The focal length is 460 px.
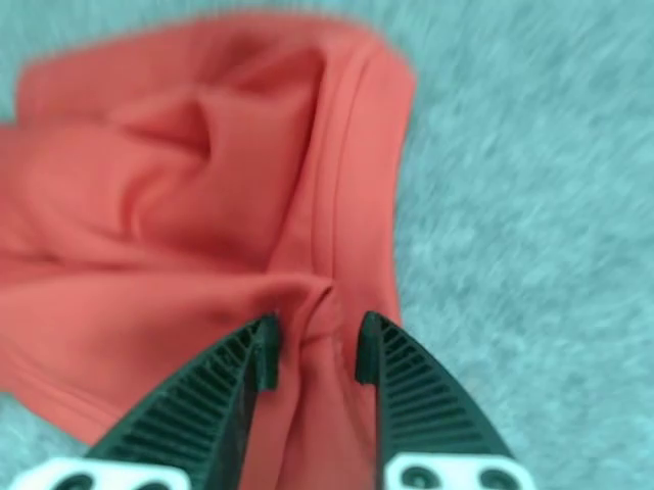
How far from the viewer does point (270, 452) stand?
0.140 meters

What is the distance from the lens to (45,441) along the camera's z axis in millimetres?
203

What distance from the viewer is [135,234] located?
0.546 ft

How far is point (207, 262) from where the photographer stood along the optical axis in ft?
0.528

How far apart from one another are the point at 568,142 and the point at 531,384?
0.258 feet

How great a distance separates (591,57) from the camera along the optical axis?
0.156 metres

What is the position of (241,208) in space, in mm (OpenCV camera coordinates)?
(-26, -10, 156)

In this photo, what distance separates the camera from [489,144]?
162mm

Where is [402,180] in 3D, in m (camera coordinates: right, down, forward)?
(0.030, -0.022, 0.169)

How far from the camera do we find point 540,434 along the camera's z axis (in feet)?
0.450

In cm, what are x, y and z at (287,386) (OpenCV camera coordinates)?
(-1.0, 4.5, 14.2)

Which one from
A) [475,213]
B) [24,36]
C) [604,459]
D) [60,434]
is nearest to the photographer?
[604,459]

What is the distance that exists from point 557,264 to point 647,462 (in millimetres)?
59

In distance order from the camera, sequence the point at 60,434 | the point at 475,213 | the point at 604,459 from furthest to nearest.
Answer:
the point at 60,434, the point at 475,213, the point at 604,459

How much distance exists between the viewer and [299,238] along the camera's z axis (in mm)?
150

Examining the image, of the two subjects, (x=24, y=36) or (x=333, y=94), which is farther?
(x=24, y=36)

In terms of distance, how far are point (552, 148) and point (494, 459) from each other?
11.3 cm

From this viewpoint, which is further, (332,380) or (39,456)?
(39,456)

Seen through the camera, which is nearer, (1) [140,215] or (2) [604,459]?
(2) [604,459]

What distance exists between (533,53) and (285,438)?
0.500 ft

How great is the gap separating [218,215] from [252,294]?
31mm

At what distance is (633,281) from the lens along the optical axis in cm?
13.8

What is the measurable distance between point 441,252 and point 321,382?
6.0cm
